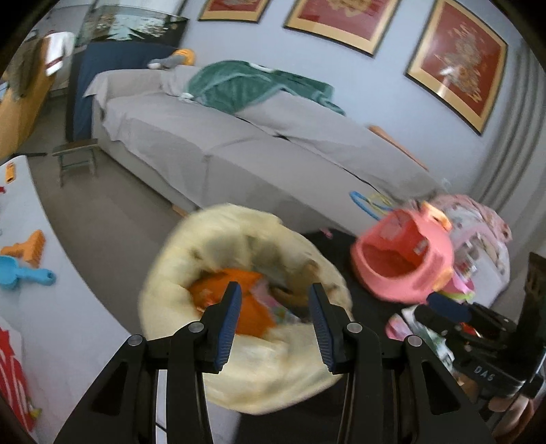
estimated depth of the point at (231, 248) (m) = 0.30
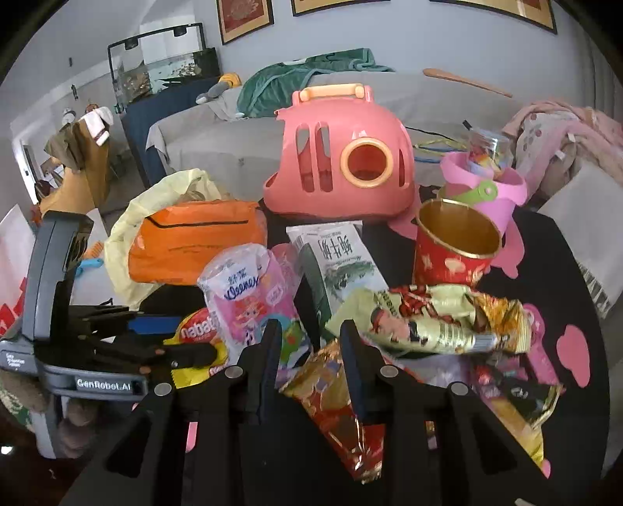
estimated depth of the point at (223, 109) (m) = 1.59
